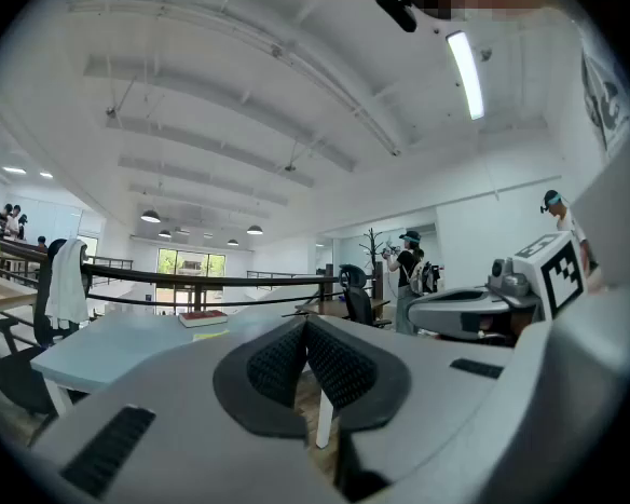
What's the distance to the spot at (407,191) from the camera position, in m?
2.98
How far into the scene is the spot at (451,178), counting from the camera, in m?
2.32
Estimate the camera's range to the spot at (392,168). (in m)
3.18
